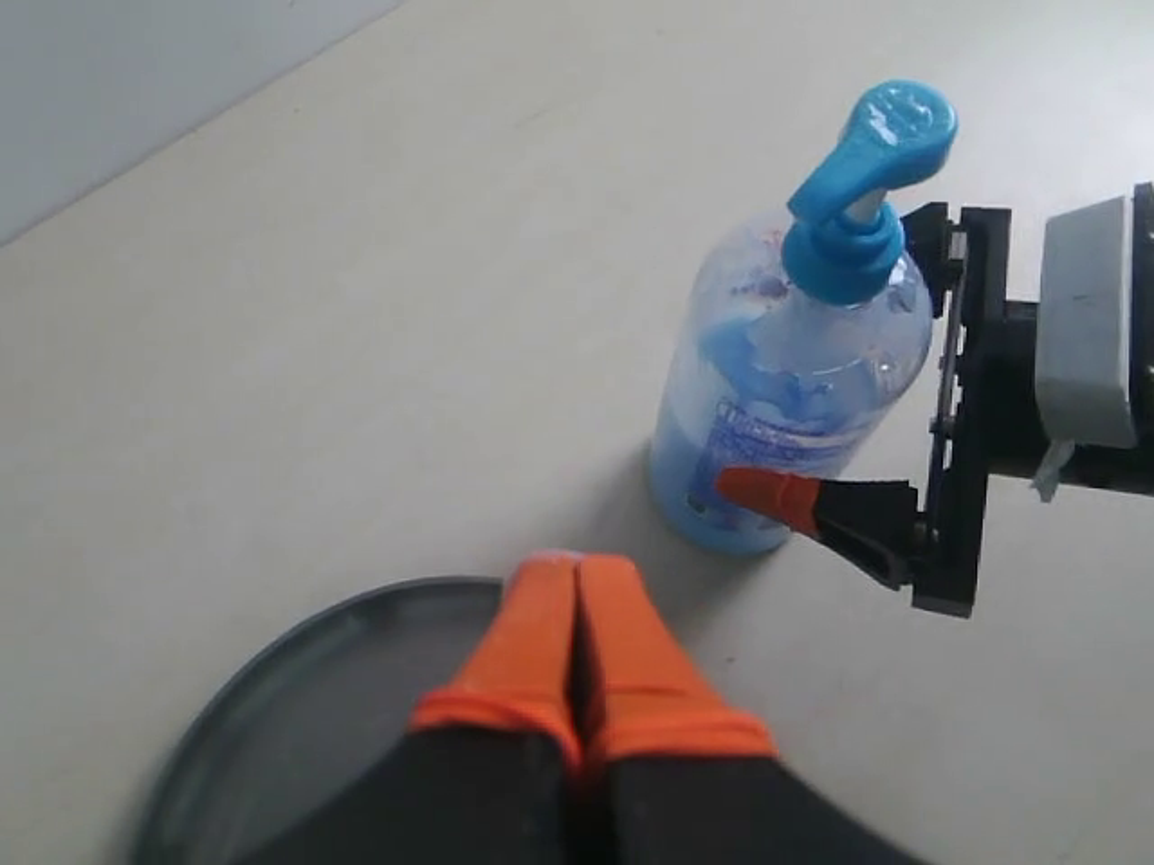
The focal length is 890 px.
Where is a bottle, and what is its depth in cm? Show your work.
Location: (803, 341)
Opposite edges: (722, 244), (904, 389)
Span in the image = √((904 - 722)² + (389 - 244)²) = 233 px
Physical span ≈ 8.1 cm
Distance from the camera = focal length · physical span / span in the image = 890 · 8.1 / 233 = 30.9 cm
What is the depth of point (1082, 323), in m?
0.245
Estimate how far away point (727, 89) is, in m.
0.601
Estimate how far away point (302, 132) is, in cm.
57.6
